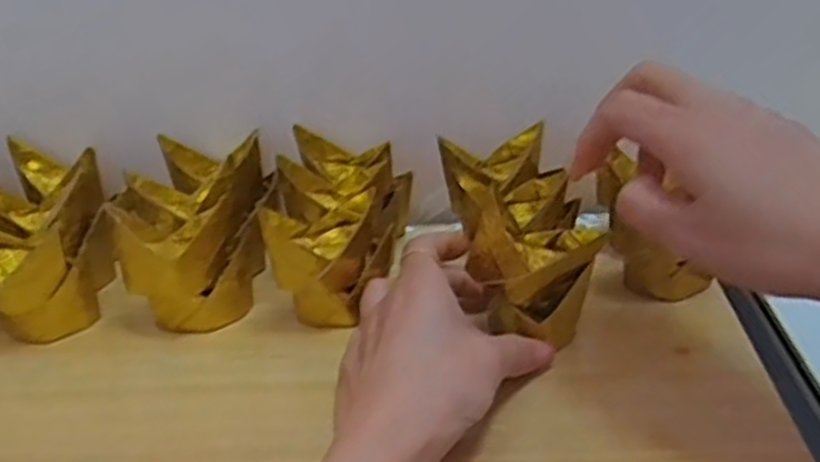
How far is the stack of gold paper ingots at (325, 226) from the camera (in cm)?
44.5
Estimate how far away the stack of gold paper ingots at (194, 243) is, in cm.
44.5
